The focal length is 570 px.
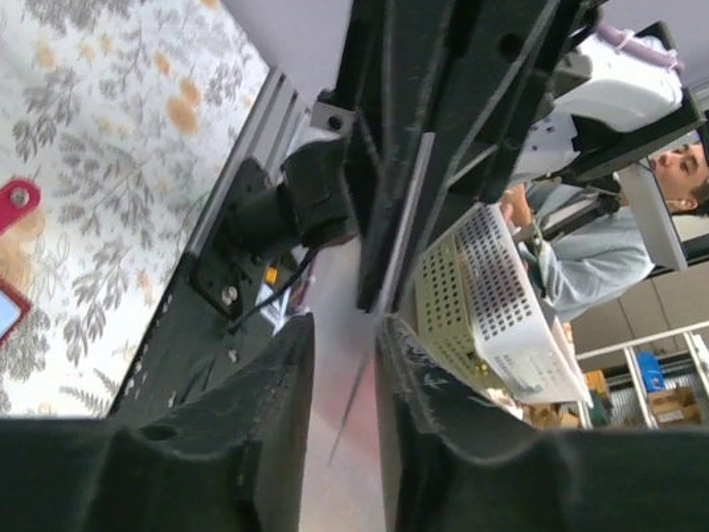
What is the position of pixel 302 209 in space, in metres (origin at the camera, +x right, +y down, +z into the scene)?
(-0.045, -0.048, 0.486)

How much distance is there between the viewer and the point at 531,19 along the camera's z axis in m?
0.15

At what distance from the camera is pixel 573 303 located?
5.387ft

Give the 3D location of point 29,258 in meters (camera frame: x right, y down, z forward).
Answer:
(-0.207, -0.005, 0.360)

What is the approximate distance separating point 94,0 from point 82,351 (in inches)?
12.60

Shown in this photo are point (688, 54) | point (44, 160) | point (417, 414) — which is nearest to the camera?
point (417, 414)

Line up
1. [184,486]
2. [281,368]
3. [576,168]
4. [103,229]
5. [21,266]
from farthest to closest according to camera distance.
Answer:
[576,168], [103,229], [21,266], [281,368], [184,486]

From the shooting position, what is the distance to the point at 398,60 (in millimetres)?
157

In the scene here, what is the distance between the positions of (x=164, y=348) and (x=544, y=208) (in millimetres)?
1327

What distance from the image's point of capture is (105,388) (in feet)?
1.24

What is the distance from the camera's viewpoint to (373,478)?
631mm

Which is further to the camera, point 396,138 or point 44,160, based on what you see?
point 44,160

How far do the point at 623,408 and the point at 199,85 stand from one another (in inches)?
163.98

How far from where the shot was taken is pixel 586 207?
4.954ft

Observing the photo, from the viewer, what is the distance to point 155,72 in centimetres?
53.8

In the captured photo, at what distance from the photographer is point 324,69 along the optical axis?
787mm

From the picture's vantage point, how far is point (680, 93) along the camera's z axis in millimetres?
448

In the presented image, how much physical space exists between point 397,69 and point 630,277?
1633mm

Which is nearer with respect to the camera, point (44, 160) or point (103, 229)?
point (44, 160)

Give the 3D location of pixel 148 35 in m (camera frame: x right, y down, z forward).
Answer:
(-0.201, -0.225, 0.547)

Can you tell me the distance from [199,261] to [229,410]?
0.42 m

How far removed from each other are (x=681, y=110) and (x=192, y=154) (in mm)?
431

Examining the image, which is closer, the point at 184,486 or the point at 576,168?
the point at 184,486
